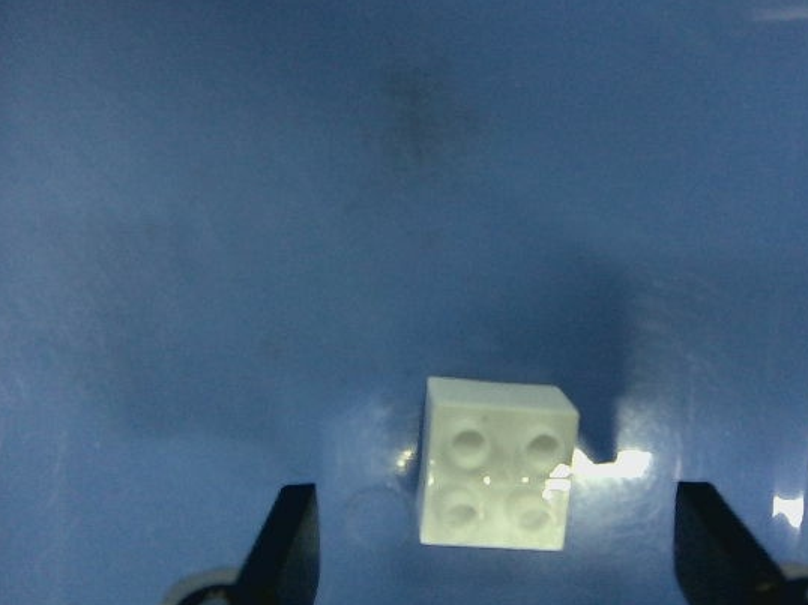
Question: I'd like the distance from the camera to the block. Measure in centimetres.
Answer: 15.5 cm

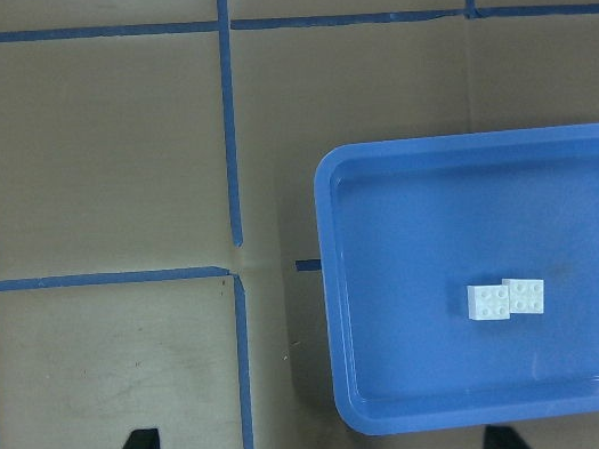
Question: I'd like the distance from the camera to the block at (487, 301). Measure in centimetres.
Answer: 49.3 cm

